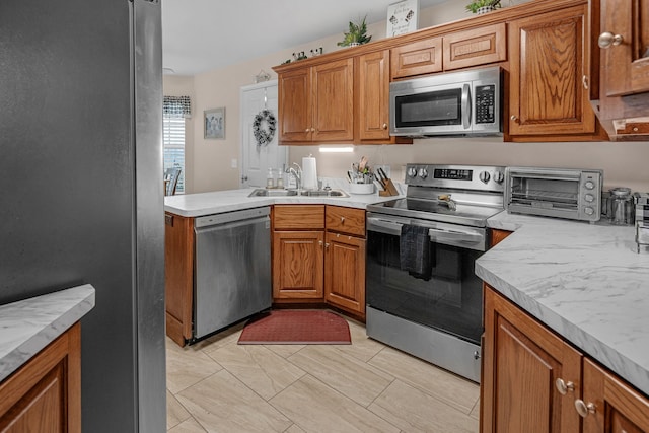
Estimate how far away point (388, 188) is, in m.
3.194
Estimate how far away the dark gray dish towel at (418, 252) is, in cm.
233.4
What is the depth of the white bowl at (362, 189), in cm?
331.4
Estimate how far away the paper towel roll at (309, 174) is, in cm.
368.8
